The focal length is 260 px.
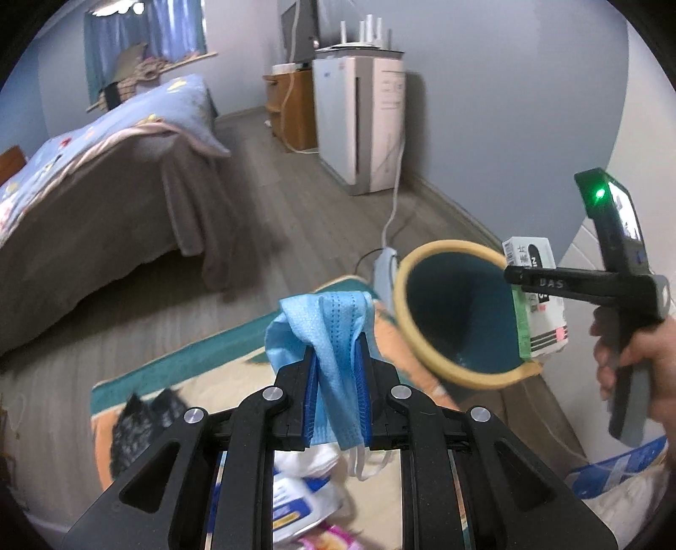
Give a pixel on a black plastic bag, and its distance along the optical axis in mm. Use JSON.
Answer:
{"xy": [140, 419], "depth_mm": 231}

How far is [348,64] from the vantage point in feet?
2.101

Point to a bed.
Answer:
(85, 178)

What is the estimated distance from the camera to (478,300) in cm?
46.9

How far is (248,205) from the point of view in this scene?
3.370ft

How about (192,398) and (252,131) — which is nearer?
(192,398)

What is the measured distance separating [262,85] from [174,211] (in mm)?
2782

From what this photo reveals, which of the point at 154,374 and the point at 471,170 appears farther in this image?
the point at 471,170

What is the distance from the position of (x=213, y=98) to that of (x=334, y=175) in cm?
235.0

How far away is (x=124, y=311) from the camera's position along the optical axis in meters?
0.662

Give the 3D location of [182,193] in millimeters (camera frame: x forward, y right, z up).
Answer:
(521, -375, 207)

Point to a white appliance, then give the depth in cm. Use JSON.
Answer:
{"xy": [363, 119], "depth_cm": 80.6}

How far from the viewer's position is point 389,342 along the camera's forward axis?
1.091 ft

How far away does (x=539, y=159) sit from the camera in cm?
47.6

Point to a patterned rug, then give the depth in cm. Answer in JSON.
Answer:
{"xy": [203, 360], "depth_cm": 31.5}

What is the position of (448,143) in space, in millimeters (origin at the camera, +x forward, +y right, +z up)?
(768, 389, 480)

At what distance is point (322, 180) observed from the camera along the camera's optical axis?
1.150 m

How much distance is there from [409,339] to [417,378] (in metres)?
0.052

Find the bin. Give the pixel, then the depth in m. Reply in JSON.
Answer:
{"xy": [461, 313], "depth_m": 0.514}

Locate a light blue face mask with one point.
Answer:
[328,334]

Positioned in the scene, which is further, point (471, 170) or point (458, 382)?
point (471, 170)

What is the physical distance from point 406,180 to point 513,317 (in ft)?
2.833

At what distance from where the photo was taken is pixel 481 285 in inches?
17.60
